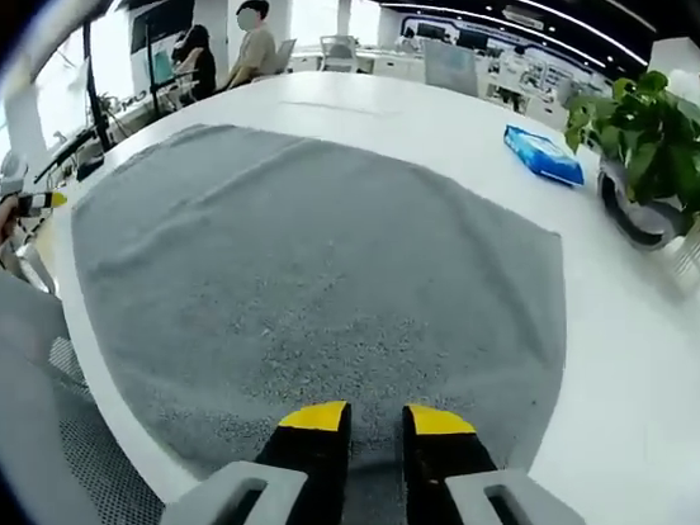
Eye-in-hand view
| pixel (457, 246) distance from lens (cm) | 20 |
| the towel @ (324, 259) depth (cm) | 19 |
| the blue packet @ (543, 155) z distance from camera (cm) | 32 |
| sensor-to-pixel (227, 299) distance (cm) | 16 |
